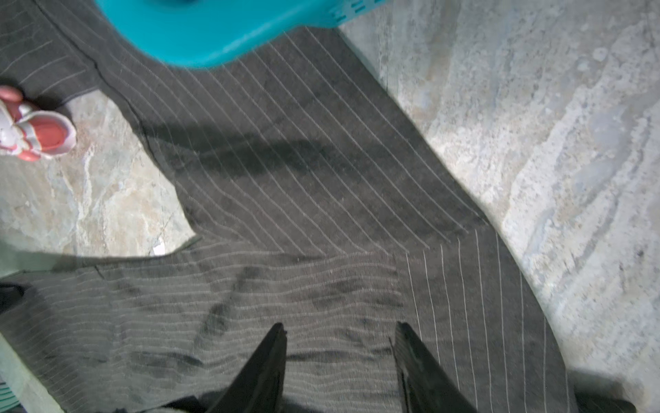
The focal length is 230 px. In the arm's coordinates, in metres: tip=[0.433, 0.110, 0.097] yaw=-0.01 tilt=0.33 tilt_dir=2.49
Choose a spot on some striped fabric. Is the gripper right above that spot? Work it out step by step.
Striped fabric: pixel (349, 241)
Spot straight below the gripper: (363, 240)
Gap right in the image ≈ -0.011 m
Gap up in the image ≈ -0.002 m
Image right, in the arm's axes = (cos(yaw), sin(yaw)) = (cos(-0.01), sin(-0.01)) = (1.000, -0.010)
Image up, in the arm's axes = (-sin(yaw), cos(yaw)) = (0.010, 1.000)
Move = gap right · image right + gap up · image up = -0.011 · (1.000, -0.010) + (-0.002) · (0.010, 1.000) = (-0.011, -0.002) m
Target = tip + move = (0.433, 0.110) + (-0.011, -0.002) = (0.422, 0.108) m
Distance to move = √((-0.011)² + (-0.002)²) = 0.011 m
Lined up (within 0.02 m)? 0.011 < 0.02, so yes
